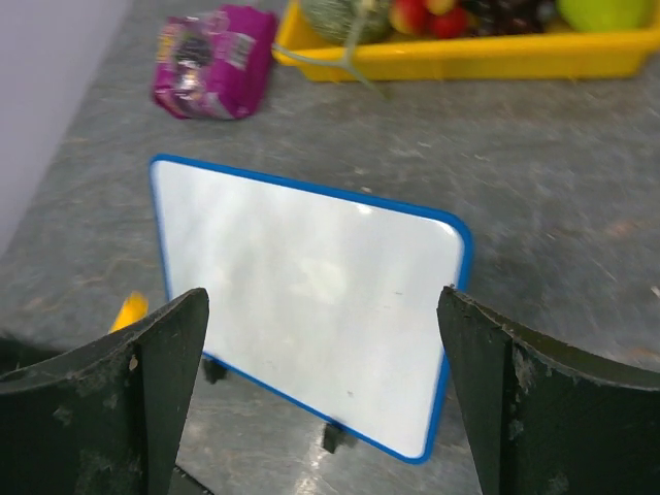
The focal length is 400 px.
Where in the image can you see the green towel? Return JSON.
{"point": null}

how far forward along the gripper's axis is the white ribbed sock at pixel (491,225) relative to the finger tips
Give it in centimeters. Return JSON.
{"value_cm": null}

